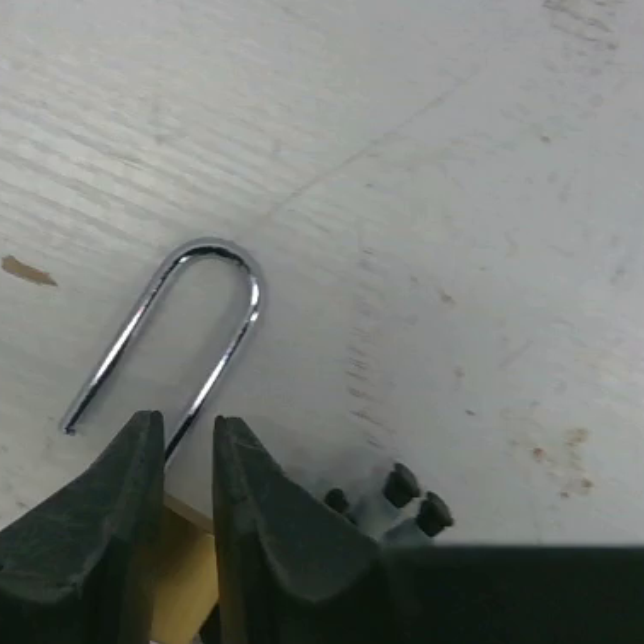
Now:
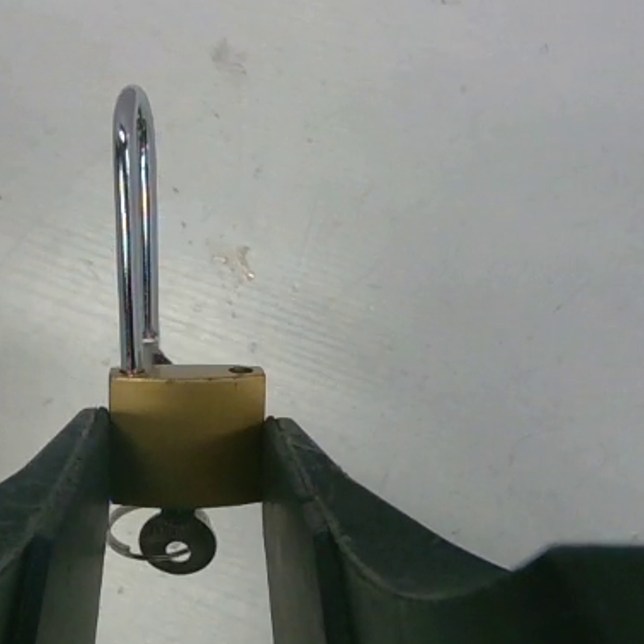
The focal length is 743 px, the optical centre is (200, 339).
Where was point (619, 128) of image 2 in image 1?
out of view
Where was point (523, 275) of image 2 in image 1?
out of view
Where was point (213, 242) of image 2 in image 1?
[517, 415]
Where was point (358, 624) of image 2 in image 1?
on the gripper
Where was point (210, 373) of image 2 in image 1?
moved
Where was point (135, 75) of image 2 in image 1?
[370, 25]
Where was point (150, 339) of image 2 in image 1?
moved
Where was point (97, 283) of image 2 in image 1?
hidden
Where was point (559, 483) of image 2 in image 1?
out of view
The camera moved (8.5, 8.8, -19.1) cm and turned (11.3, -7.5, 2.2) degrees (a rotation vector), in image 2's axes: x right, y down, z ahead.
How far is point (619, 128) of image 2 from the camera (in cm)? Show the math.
Match in image 1: out of view, so can't triangulate
Estimated depth: about 31.9 cm
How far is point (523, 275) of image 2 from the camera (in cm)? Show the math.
Match in image 1: out of view, so can't triangulate
Estimated depth: about 31.8 cm
